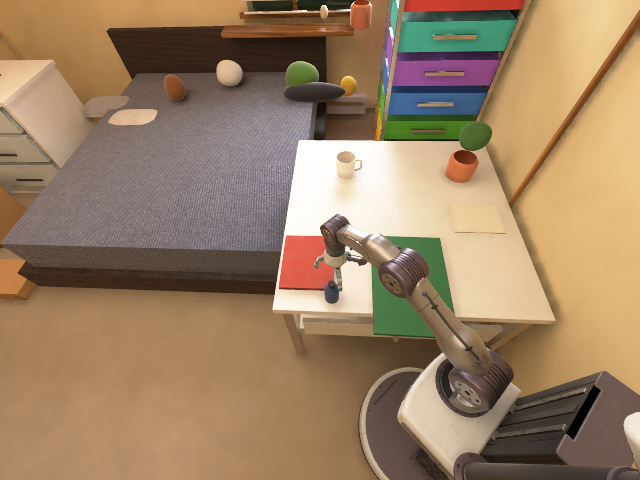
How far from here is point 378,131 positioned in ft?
7.217

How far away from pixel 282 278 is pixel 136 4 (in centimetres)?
289.6

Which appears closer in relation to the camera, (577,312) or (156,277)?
(577,312)

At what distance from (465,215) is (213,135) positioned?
5.914ft

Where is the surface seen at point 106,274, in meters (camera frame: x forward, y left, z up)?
(1.876, 1.312, -0.212)

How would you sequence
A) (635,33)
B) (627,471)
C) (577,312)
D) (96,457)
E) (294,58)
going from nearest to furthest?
(627,471) → (635,33) → (577,312) → (96,457) → (294,58)

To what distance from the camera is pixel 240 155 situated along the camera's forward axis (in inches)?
82.77

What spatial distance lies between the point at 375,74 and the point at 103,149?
241.2cm

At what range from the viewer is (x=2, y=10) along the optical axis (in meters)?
2.676

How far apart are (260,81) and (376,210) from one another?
192.2 centimetres

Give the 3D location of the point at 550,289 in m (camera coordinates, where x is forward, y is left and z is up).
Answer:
(1.186, -0.895, -0.192)

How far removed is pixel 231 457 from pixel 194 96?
259.6cm

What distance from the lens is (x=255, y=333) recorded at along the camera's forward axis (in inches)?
73.29

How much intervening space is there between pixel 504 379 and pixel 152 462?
168.7 centimetres

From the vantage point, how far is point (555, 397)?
606 millimetres

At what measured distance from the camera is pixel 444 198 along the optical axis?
1483 millimetres

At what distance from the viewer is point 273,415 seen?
160.3 centimetres

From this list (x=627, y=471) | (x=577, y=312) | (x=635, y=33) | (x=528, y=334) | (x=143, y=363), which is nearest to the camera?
(x=627, y=471)

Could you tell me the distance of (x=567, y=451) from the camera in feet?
1.560

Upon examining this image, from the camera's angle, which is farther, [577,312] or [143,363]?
[143,363]

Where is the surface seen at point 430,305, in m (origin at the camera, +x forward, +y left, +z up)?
(0.659, -0.238, -0.141)

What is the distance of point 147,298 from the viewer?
6.646 ft

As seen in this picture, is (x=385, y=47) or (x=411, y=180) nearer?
(x=411, y=180)
